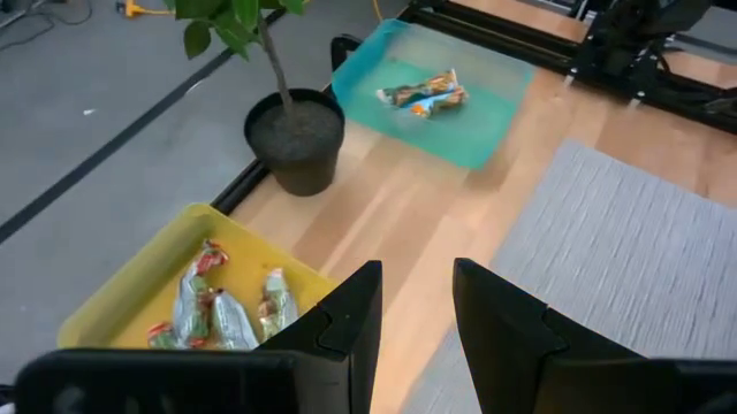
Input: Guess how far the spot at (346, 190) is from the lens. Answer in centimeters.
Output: It's about 51.9 centimeters away.
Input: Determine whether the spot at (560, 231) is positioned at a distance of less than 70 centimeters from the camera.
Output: yes
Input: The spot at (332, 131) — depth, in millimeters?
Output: 463 millimeters from the camera.
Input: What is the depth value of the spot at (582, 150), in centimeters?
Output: Its depth is about 56.3 centimeters.
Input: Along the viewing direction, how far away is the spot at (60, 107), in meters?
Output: Roughly 1.821 meters.
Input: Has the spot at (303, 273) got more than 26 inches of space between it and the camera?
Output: no
